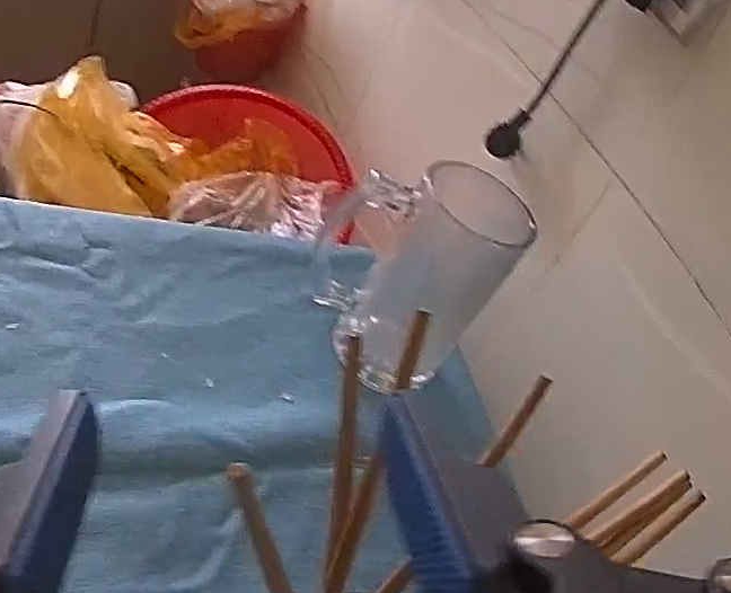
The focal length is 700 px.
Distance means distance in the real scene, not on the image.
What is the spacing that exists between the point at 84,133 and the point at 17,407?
0.453m

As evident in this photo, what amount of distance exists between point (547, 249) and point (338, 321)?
9.32 inches

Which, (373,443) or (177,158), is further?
(177,158)

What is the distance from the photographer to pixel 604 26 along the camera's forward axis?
0.574 meters

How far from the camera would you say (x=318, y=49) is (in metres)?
1.102

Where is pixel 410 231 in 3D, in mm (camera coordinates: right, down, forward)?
(28, -40, 432)

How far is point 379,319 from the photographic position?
1.530 ft

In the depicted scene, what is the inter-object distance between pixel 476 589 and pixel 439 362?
0.423 metres

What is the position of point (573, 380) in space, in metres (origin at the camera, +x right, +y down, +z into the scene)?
(0.188, 0.077, 0.602)

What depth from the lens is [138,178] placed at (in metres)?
0.769

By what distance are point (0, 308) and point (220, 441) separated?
16.1cm

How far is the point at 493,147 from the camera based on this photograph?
662mm

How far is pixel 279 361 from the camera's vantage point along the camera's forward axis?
1.542ft

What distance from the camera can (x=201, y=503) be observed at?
1.211 ft

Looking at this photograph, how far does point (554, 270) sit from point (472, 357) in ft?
0.474

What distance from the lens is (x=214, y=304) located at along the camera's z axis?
476mm

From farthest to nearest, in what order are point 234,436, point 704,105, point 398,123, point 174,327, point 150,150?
1. point 398,123
2. point 150,150
3. point 704,105
4. point 174,327
5. point 234,436

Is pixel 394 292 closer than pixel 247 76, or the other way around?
pixel 394 292

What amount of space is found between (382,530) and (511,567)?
34.5cm

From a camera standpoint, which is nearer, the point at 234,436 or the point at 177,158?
the point at 234,436

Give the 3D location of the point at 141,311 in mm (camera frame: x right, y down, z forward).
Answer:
(-147, 11, 443)

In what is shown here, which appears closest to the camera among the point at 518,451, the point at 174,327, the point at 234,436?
the point at 234,436

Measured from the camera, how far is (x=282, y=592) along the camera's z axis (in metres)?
0.211
